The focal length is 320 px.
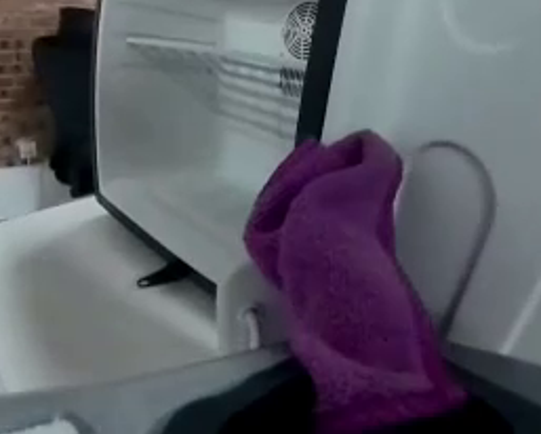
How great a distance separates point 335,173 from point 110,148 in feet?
1.367

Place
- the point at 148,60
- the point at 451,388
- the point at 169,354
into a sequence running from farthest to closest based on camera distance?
the point at 148,60 > the point at 169,354 > the point at 451,388

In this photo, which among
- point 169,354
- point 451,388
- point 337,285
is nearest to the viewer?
point 451,388

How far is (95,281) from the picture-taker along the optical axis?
36.7cm

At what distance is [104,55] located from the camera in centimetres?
37.3

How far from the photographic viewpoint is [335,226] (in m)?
0.097

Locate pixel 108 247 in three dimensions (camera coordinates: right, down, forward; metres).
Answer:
(-0.210, 0.041, 0.419)

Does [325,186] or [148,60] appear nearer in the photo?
[325,186]

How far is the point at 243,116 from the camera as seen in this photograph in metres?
0.516

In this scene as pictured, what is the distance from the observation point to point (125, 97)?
0.416 metres

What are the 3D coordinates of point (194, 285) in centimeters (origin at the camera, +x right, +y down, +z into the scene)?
(-8.5, 7.6, 36.7)

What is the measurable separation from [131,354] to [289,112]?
1.169 ft

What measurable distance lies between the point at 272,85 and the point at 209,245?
25.3cm

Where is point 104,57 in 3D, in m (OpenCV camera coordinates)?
(-0.218, -0.189, 0.374)

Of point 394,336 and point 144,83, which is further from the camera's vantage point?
point 144,83

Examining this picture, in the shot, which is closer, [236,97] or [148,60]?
[148,60]

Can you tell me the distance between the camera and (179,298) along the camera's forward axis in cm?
35.4

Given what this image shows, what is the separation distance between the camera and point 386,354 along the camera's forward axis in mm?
80

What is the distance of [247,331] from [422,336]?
0.263 ft

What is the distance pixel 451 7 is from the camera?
2.51 inches

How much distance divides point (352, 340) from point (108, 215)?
480mm

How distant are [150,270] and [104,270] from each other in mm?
56

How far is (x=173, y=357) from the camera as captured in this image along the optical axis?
0.294m
